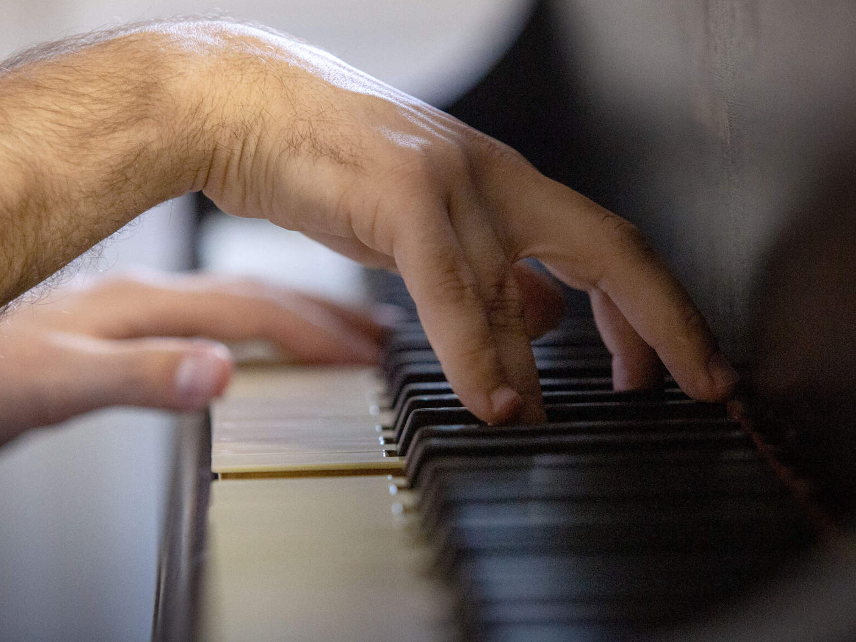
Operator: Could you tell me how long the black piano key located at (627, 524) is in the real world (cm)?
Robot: about 9.3 cm
